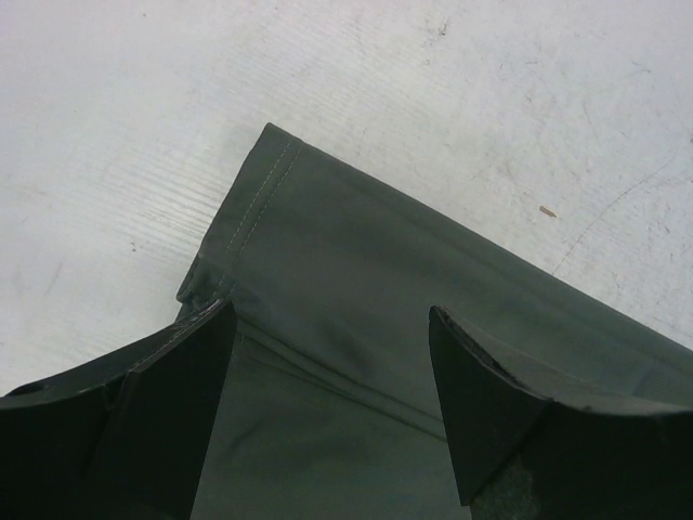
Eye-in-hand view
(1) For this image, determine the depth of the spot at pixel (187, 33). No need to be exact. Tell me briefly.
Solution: Looking through the camera, the spot at pixel (187, 33) is about 22cm away.
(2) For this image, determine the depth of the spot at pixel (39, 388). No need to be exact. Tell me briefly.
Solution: Looking through the camera, the spot at pixel (39, 388) is about 7cm away.
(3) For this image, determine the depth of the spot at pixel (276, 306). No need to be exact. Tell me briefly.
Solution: Looking through the camera, the spot at pixel (276, 306) is about 22cm away.
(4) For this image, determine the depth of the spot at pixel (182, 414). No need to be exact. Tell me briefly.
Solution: Looking through the camera, the spot at pixel (182, 414) is about 11cm away.
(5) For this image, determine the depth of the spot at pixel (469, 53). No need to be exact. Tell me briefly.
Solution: Looking through the camera, the spot at pixel (469, 53) is about 25cm away.
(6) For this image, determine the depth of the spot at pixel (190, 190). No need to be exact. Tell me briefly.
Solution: Looking through the camera, the spot at pixel (190, 190) is about 22cm away.
